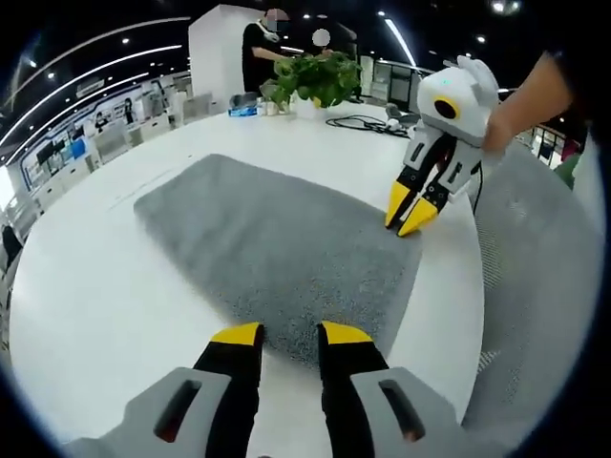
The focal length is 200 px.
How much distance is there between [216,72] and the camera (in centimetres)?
218.9

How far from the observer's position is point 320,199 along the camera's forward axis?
0.25 meters

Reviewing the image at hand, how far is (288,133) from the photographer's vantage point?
0.54 meters

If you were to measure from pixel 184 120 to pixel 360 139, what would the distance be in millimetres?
2587

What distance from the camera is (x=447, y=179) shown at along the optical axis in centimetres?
16.6

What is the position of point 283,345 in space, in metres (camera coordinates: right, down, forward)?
(-0.011, 0.077, 0.123)

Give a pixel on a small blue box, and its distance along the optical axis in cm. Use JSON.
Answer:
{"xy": [243, 110], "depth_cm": 81.8}

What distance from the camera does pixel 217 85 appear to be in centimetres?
233.0

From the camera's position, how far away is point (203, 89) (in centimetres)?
249.3

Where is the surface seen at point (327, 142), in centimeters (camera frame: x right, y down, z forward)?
(7.1, -22.5, 46.8)

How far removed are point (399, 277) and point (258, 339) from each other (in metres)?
0.14

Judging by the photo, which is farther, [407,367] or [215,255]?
[215,255]

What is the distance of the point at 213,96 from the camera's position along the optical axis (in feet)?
8.08

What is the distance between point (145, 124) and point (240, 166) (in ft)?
8.83

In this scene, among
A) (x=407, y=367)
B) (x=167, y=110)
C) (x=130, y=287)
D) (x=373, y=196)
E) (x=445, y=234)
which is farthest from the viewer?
(x=167, y=110)

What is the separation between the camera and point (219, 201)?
0.826 ft

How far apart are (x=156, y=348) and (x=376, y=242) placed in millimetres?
228

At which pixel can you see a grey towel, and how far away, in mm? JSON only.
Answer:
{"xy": [267, 253], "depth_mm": 185}

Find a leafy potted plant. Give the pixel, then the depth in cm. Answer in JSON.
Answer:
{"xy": [310, 82], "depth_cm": 58.6}

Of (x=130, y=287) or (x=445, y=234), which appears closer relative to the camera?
(x=130, y=287)
